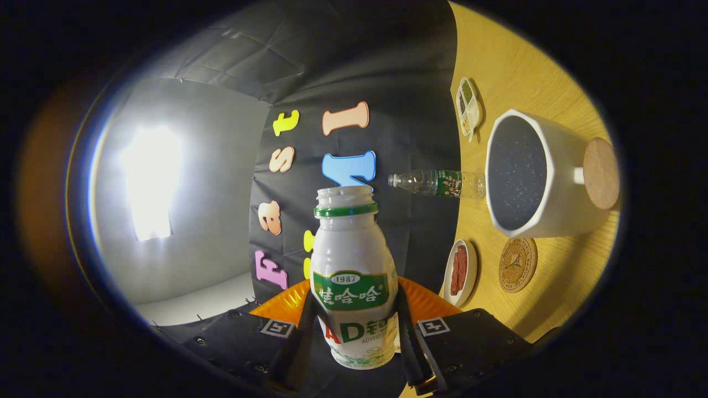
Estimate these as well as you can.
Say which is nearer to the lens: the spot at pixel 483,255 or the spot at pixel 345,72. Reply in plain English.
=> Closer: the spot at pixel 483,255
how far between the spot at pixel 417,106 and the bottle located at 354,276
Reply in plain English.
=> 879 mm or so.
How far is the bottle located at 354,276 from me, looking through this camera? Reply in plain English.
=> I'd say 88 mm.
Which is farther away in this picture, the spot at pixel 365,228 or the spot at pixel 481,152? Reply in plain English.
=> The spot at pixel 481,152 sits farther back.
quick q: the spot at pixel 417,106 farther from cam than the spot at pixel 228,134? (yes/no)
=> No.
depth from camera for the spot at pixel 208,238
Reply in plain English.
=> The spot at pixel 208,238 sits about 1109 mm away.
